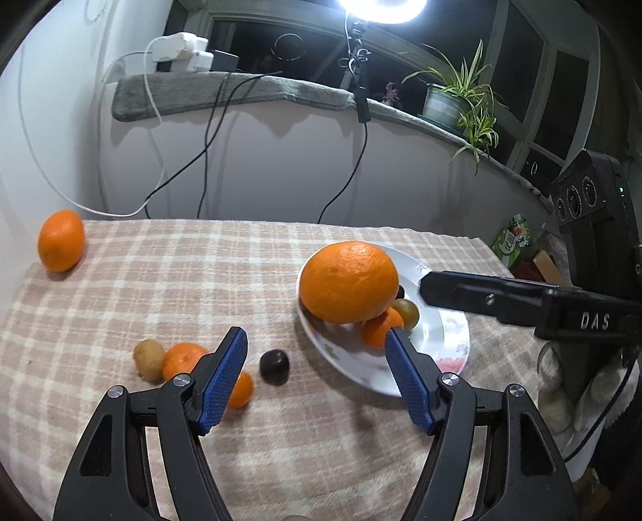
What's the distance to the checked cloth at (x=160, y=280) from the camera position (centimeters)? 21.0 centimeters or so.
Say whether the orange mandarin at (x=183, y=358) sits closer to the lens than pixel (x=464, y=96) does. yes
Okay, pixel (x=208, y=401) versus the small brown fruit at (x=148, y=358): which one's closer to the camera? Pixel (x=208, y=401) is closer.
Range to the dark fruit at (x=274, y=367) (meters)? I'd estimate 0.162 meters.
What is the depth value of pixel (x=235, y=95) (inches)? 12.6 inches or so.
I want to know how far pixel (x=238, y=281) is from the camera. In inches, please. The depth is 9.4 inches.
